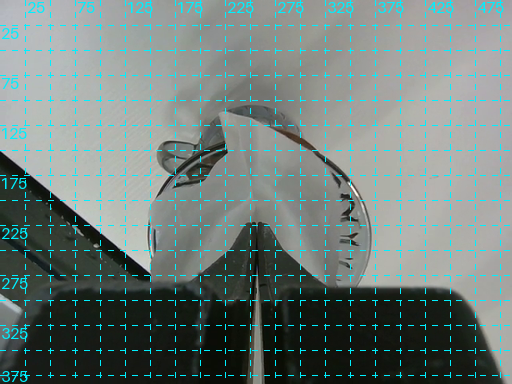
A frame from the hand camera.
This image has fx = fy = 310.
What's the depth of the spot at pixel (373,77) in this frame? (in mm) 305
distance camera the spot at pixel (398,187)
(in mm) 349
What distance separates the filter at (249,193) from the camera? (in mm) 148
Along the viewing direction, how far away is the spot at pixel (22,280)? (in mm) 335
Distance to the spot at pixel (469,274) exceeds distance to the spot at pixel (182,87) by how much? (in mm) 113
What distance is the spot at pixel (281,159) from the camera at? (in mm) 150
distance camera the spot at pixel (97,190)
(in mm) 315
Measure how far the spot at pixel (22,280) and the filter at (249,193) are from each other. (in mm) 327
